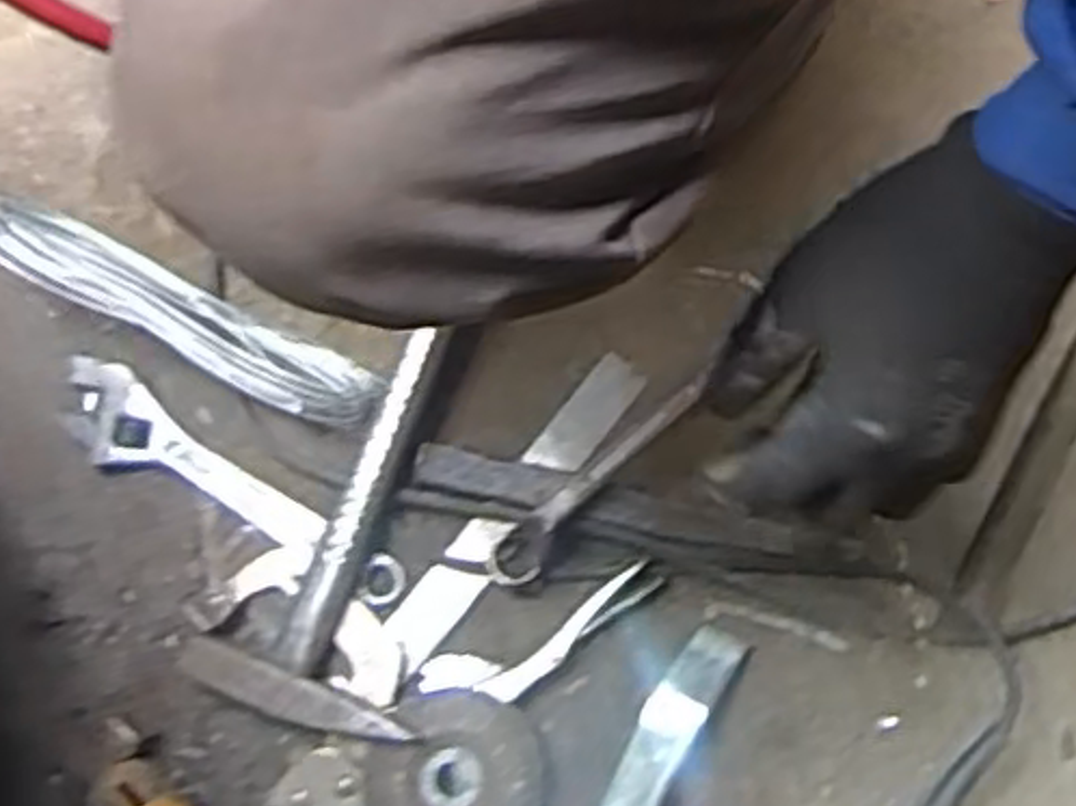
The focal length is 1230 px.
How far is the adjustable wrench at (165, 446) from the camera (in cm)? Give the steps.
Edge pixels: (69, 368), (314, 557)
Physical size across the line of sight ≈ 15.6 cm
Size in pixels = sqrt((314 - 69)^2 + (557 - 368)^2) = 309 px
Depth = focal length * physical size / size in pixels = 1230 * 15.6 / 309 = 62.1 cm
